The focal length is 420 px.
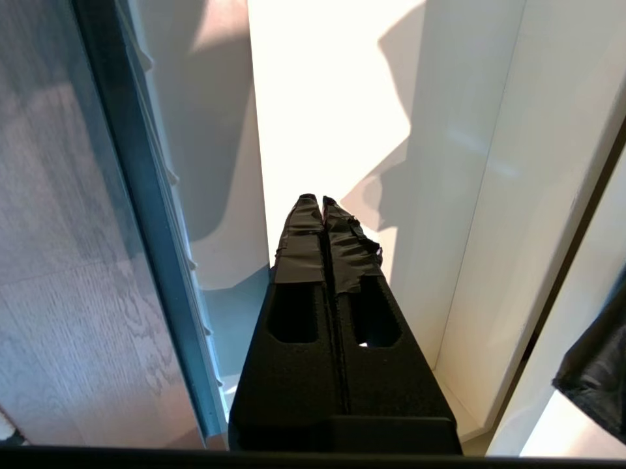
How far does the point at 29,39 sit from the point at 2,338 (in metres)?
0.381

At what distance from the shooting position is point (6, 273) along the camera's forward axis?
479mm

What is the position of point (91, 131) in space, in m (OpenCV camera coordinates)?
(-0.239, -0.112, 0.436)

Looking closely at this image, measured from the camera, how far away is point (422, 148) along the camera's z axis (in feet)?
0.838

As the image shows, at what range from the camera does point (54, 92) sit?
40.3 centimetres

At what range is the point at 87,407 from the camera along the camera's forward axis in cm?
64.3

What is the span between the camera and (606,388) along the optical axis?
16.1cm

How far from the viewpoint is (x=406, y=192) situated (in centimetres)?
27.0

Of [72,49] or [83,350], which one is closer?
[72,49]

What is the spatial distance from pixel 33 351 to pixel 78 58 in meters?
0.401

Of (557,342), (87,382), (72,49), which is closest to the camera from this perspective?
(557,342)

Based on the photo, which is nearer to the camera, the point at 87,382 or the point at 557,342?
the point at 557,342

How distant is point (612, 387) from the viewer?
16.3cm

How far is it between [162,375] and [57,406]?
161 mm

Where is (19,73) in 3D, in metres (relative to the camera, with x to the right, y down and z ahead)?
(-0.283, -0.155, 0.382)

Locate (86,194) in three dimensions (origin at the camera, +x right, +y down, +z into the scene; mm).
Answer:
(-265, -47, 470)

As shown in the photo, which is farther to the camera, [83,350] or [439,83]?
[83,350]

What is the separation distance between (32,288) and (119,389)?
9.42 inches

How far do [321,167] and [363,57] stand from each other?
60mm

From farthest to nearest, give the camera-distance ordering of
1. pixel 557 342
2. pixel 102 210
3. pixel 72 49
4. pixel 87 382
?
1. pixel 87 382
2. pixel 102 210
3. pixel 72 49
4. pixel 557 342

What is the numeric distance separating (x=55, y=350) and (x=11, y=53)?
1.291 feet

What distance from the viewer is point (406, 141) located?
248mm

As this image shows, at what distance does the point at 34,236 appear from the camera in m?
0.470
